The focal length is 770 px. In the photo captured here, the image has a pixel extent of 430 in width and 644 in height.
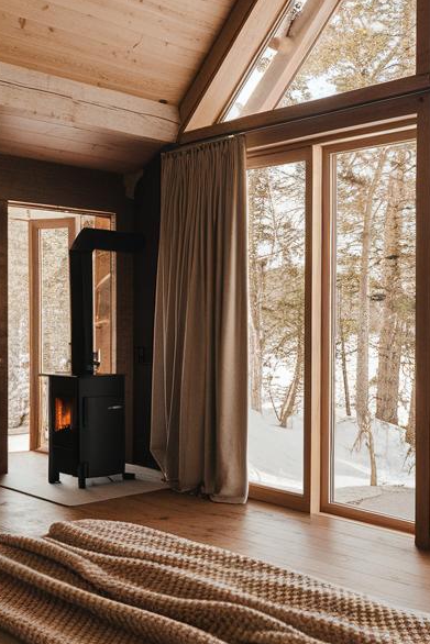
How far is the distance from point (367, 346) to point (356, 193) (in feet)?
3.10

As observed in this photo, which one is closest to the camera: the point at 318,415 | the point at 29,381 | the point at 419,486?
the point at 419,486

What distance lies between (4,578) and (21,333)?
6962mm

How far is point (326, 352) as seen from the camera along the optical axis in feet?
15.9

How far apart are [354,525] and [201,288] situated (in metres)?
1.88

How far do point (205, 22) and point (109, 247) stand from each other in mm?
1795

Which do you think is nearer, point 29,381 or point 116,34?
point 116,34

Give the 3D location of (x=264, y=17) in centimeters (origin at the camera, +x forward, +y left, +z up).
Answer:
(511, -33, 204)

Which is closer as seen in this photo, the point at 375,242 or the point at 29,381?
the point at 375,242

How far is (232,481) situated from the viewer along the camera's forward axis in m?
5.08

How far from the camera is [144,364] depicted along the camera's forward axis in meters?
6.36

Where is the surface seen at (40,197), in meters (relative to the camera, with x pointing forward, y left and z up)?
(6.16, 1.38, 0.99)

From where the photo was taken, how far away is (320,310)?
4811 mm

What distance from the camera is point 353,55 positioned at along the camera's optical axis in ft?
15.3

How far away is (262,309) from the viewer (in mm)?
5244

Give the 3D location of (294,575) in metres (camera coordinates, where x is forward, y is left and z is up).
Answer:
(1.87, -0.19, -0.61)

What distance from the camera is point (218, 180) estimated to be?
5.24 m

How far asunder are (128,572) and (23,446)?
6462mm

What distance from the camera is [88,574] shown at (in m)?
1.82

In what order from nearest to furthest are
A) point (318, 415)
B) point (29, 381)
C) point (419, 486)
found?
point (419, 486) → point (318, 415) → point (29, 381)

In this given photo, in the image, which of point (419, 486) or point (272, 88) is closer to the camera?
point (419, 486)

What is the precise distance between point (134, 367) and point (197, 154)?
6.34 feet

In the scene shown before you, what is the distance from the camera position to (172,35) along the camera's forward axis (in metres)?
5.16
